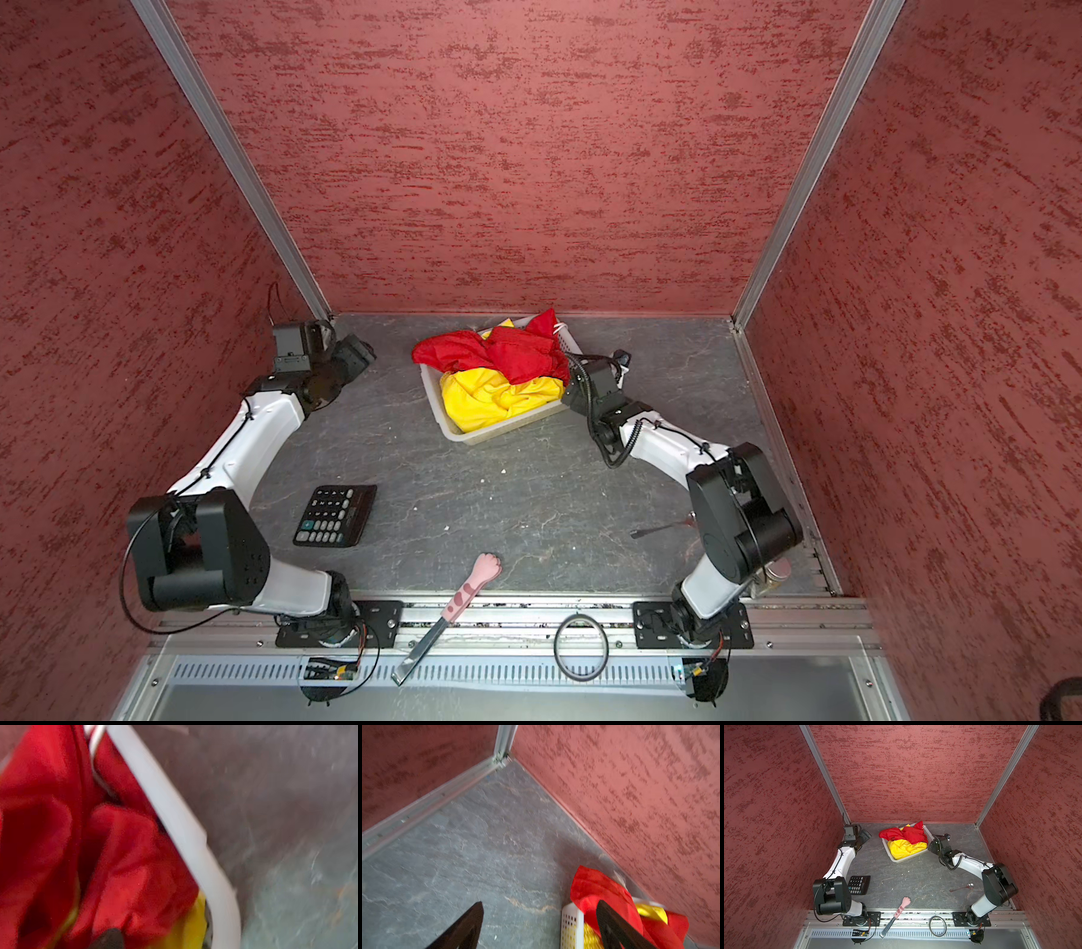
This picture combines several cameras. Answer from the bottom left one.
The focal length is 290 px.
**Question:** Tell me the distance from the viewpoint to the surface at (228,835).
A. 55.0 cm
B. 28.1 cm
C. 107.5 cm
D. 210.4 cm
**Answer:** B. 28.1 cm

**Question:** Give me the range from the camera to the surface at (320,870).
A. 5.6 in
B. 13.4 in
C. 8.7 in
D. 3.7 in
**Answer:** C. 8.7 in

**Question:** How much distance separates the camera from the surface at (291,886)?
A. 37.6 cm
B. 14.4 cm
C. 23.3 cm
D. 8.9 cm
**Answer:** C. 23.3 cm

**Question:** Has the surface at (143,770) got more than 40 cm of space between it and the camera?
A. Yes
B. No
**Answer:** B. No

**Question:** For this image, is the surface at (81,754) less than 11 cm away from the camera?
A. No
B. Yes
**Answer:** A. No

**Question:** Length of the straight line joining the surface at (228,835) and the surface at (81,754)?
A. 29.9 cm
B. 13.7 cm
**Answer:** B. 13.7 cm

